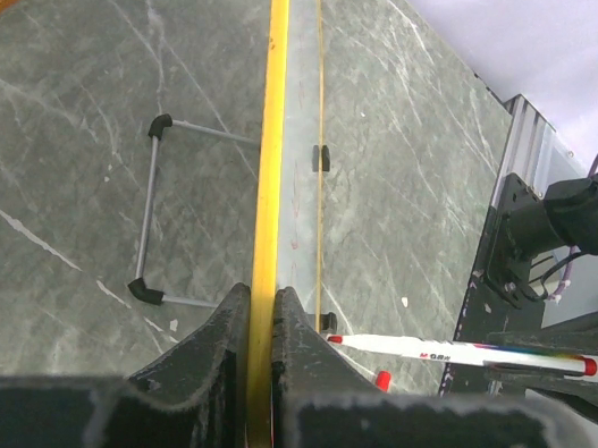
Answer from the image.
> which one closer to camera, the spot at pixel [479, 351] or the spot at pixel [319, 241]? Format: JSON
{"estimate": "spot at pixel [479, 351]"}
> Work out how far the spot at pixel [319, 241] is from the spot at pixel [52, 352]. Use metres. No need to be exact. Format: JSON
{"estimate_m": 0.25}
> between the spot at pixel [52, 352] and the spot at pixel [525, 366] which is further from camera
Format: JSON
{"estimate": "spot at pixel [52, 352]"}
> What is the depth value of the spot at pixel [20, 235]? Use metres. No need to be exact. Format: JSON
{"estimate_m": 0.32}
> How far away does the spot at pixel [35, 53] sit from the point where this was shot? Use metres. No need to be exact. Format: JSON
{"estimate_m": 0.37}
> From this vantage point, how far off is the spot at pixel [58, 261]? Use metres. No need to be exact. Format: JSON
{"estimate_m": 0.33}
